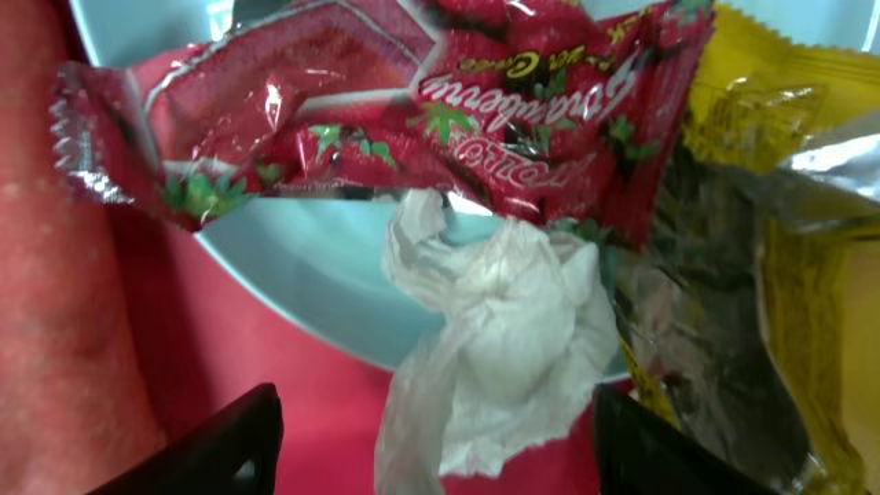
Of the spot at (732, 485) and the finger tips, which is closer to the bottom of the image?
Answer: the spot at (732, 485)
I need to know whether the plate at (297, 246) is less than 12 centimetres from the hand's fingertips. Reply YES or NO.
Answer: YES
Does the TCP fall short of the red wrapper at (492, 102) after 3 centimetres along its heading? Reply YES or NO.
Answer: NO
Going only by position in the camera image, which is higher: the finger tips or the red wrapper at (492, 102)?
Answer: the red wrapper at (492, 102)
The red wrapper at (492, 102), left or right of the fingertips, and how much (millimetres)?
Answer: 11 millimetres right
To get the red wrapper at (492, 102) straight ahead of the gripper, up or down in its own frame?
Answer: up
